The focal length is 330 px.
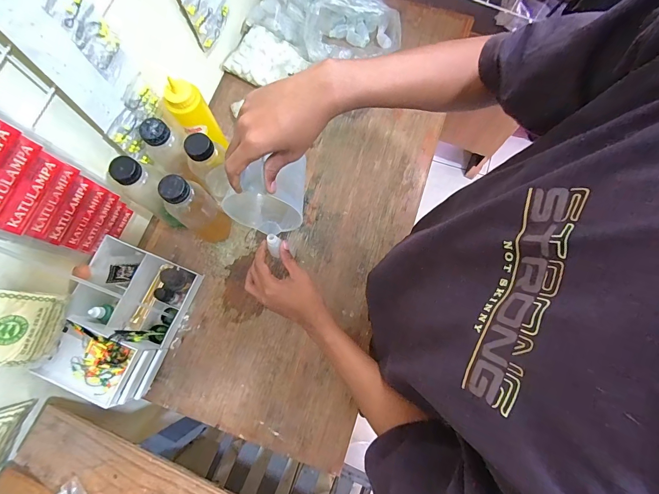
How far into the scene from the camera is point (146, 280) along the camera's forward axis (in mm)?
597

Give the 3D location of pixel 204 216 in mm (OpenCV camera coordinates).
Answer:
(-206, -50, 549)

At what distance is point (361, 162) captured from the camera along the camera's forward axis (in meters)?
0.689

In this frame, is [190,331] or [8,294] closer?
[8,294]

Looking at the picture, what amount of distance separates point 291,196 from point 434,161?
1.216 metres

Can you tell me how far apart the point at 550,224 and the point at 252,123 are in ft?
0.850

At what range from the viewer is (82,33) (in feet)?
1.254

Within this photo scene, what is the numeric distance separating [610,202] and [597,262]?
0.126 feet

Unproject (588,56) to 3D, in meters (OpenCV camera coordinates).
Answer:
(0.192, -0.141, 0.246)

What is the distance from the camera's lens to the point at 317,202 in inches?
26.22

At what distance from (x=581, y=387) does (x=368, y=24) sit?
804 mm

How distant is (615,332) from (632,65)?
0.182 metres

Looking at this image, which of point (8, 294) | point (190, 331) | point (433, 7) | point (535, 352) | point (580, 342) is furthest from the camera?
point (433, 7)

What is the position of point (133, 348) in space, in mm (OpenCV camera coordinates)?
(-296, 154, 504)

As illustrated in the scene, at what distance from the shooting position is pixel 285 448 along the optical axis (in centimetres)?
55.3

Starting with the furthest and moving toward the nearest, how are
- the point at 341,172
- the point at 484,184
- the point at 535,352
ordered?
the point at 341,172
the point at 484,184
the point at 535,352

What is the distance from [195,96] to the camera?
0.535 meters

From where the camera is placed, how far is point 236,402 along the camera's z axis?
0.572 metres

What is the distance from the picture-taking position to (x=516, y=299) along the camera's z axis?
0.233m

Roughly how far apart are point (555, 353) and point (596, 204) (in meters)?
0.095

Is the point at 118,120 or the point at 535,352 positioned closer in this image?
the point at 535,352

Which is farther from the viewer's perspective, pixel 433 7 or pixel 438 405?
pixel 433 7

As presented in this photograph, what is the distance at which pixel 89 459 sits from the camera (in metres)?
0.479
